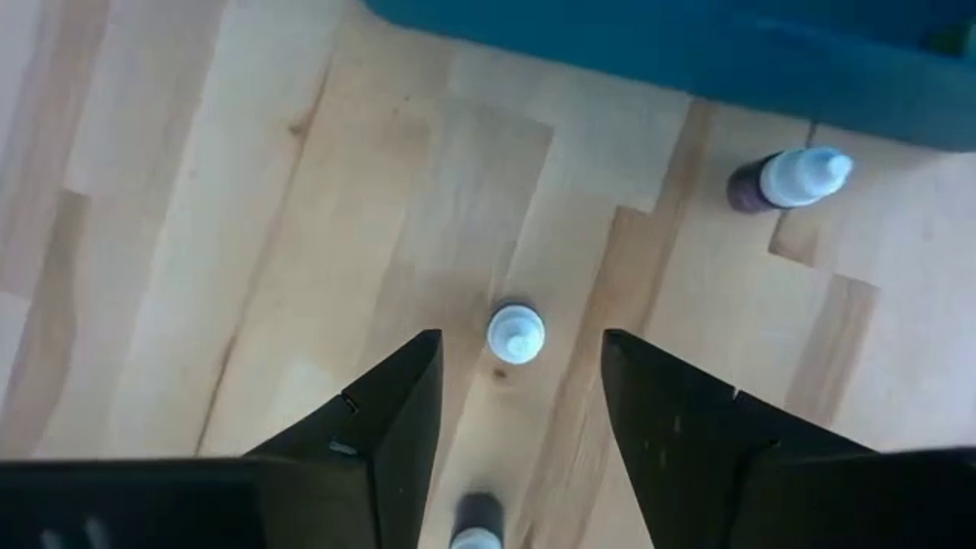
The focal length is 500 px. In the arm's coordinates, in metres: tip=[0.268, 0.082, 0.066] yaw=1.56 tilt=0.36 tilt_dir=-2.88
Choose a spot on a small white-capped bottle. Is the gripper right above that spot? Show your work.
Small white-capped bottle: at (516, 331)
Spot straight below the gripper: (534, 336)
Gap right in the image ≈ -0.005 m
Gap up in the image ≈ 0.001 m
Image right, in the arm's axes = (cos(yaw), sin(yaw)) = (cos(1.56), sin(1.56)) = (0.011, 1.000)
Image up, in the arm's axes = (-sin(yaw), cos(yaw)) = (-1.000, 0.011)
Move = gap right · image right + gap up · image up = -0.005 · (0.011, 1.000) + 0.001 · (-1.000, 0.011) = (-0.001, -0.005) m
New position = tip + move = (0.268, 0.082) + (-0.001, -0.005) = (0.267, 0.077) m
Length of the move = √((-0.001)² + (-0.005)²) = 0.005 m
Lined up (within 0.02 m)? 0.005 < 0.02, so yes
